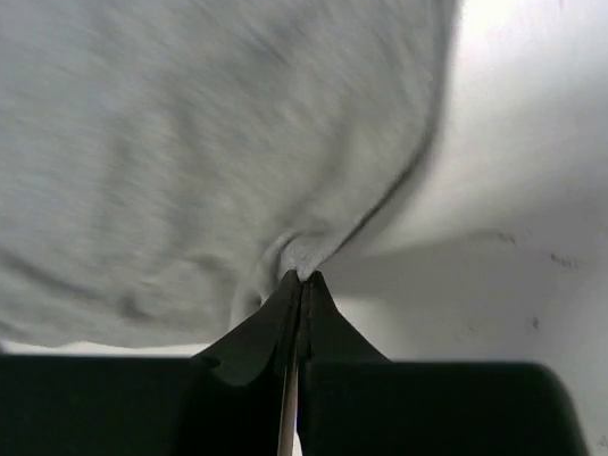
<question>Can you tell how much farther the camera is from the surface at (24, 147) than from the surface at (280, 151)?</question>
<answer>~0.034 meters.</answer>
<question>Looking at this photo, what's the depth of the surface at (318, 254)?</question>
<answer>~0.175 meters.</answer>
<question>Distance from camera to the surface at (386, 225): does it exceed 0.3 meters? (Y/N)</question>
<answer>N.</answer>
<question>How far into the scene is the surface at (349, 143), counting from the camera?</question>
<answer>~0.153 meters.</answer>
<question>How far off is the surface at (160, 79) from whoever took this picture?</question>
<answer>~0.165 meters.</answer>
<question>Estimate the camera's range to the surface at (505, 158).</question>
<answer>~0.144 meters.</answer>
